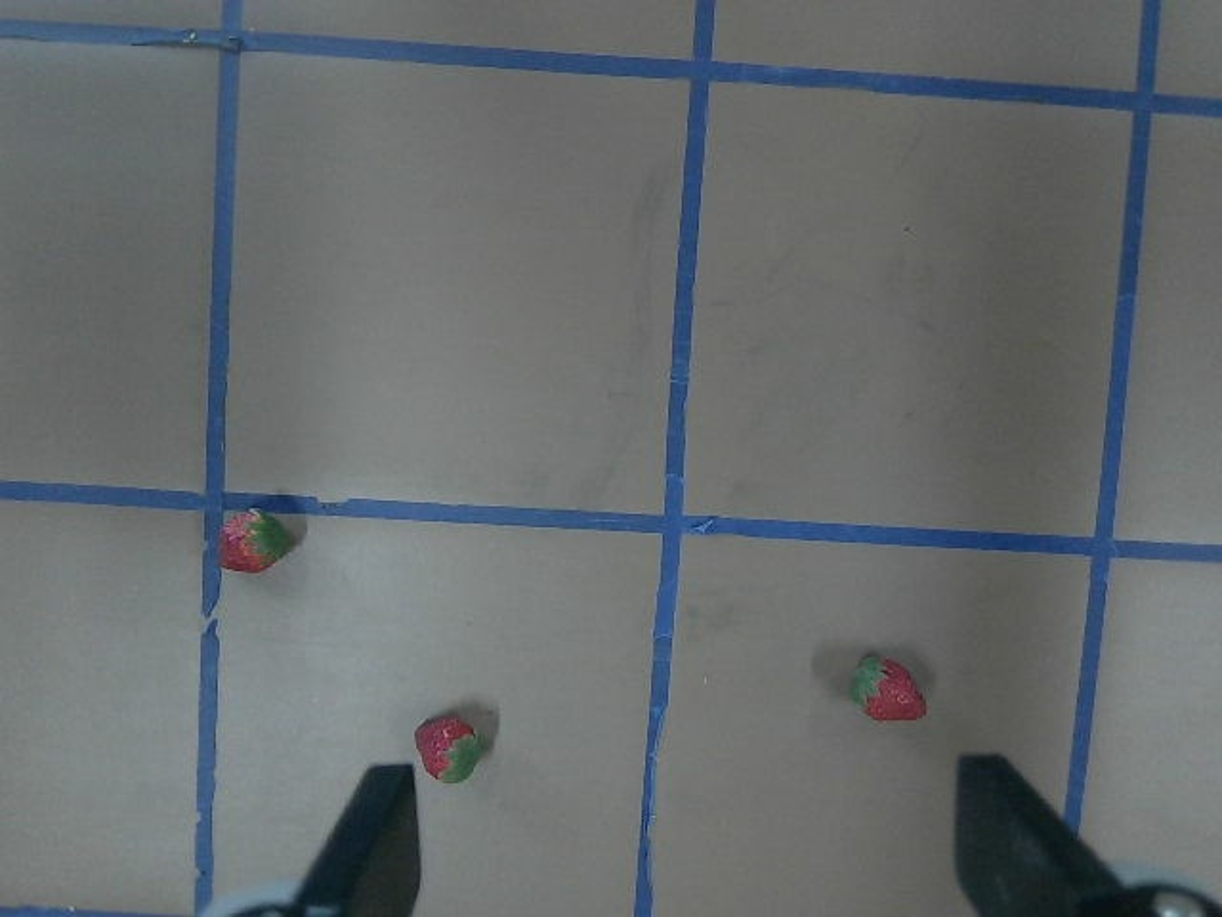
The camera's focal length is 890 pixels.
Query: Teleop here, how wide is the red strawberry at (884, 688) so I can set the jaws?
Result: 1.2 in
